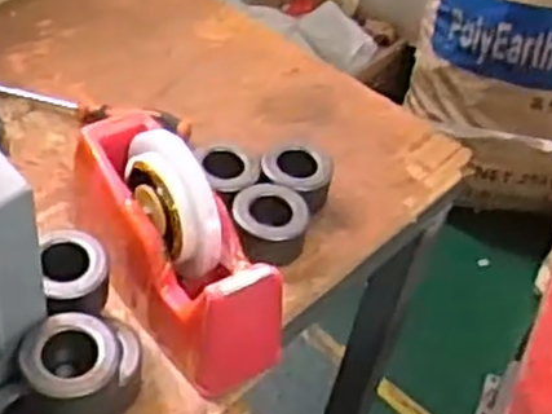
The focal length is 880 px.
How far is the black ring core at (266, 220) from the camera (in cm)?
71.6
